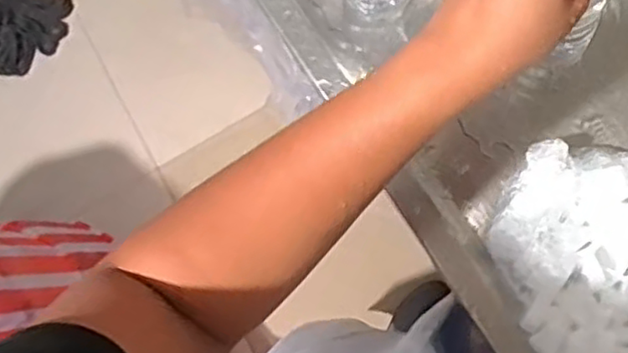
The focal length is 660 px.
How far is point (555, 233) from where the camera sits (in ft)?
1.483

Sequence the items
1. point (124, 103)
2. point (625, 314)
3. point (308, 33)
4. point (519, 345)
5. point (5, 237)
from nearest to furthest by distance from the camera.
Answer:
point (625, 314)
point (519, 345)
point (308, 33)
point (5, 237)
point (124, 103)

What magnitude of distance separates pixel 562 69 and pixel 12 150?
54.47 inches

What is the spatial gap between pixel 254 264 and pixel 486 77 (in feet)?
0.499

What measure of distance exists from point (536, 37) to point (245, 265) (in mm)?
187

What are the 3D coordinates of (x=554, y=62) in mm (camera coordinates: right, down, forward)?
(197, -93, 510)

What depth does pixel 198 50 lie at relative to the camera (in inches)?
63.43

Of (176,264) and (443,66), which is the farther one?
(176,264)

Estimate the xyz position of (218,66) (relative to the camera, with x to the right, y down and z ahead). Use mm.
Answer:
(-205, -258, 1602)

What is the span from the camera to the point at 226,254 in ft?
1.181

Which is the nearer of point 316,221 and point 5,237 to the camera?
point 316,221

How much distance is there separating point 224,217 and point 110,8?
141.5cm

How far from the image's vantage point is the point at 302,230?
1.190 ft

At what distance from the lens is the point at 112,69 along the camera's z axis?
1.657m

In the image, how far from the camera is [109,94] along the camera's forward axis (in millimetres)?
1649

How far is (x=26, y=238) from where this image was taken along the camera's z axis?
1.273 meters

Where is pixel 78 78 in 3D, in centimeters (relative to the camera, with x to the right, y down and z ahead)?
(-50.5, -23.1, 164.9)

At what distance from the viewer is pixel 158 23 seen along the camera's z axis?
1638 millimetres

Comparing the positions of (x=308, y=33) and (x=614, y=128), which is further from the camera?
(x=308, y=33)

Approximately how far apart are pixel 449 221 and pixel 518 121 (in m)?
0.098

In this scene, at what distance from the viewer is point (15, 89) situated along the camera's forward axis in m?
1.632

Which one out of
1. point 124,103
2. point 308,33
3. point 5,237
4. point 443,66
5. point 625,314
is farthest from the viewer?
point 124,103

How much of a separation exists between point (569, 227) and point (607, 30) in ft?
0.585
